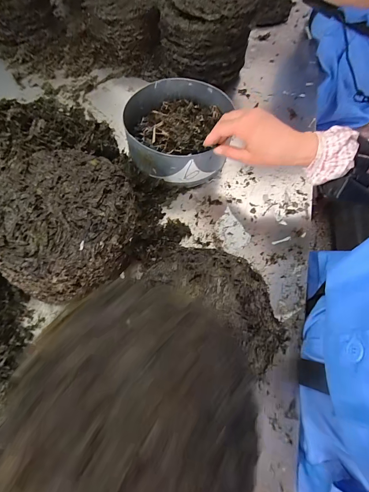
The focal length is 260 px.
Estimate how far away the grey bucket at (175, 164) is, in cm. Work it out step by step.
Endpoints: (124, 108), (234, 108)
True span: about 21.4 cm
Span in the image = 234 - 124 = 110 px
Distance = focal length * true span / span in the image = 260 * 21.4 / 110 = 50.6 cm
